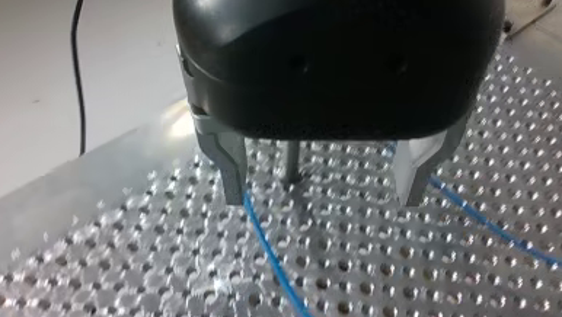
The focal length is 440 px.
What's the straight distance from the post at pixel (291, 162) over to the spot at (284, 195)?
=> approx 3 cm
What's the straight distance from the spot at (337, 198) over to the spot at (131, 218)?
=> approx 15 cm
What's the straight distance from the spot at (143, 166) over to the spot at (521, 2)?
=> approx 42 cm
